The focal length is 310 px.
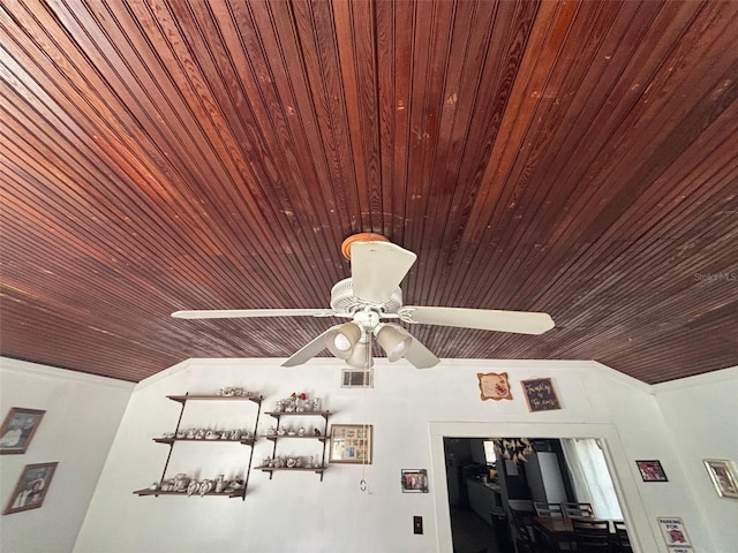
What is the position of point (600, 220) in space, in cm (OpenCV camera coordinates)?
(93, -22, 124)

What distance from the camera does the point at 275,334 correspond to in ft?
8.69

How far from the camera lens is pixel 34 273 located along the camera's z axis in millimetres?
1612

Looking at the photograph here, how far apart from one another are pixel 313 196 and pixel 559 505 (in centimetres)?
614

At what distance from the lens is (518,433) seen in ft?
9.75

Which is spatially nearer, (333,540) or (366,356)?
(366,356)

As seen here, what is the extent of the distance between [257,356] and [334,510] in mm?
1647

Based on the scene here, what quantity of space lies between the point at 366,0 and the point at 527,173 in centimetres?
71

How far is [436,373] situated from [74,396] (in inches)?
138

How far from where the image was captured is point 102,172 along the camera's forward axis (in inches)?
42.1

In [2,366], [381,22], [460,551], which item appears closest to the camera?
[381,22]

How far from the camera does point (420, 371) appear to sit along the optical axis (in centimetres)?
328

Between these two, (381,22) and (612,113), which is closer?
(381,22)

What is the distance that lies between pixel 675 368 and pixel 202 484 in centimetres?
434

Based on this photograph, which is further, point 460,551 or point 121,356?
point 460,551

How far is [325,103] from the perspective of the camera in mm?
839

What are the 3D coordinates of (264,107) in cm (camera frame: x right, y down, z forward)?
(-29, -47, 86)

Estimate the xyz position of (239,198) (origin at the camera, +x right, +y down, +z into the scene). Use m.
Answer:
(-0.50, -0.30, 1.18)

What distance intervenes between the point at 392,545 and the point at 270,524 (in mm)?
1091

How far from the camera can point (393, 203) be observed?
3.86 feet

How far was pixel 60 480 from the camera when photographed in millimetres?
2732

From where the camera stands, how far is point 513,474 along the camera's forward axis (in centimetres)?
575

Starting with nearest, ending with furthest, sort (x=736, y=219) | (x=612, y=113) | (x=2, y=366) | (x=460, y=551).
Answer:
(x=612, y=113), (x=736, y=219), (x=2, y=366), (x=460, y=551)
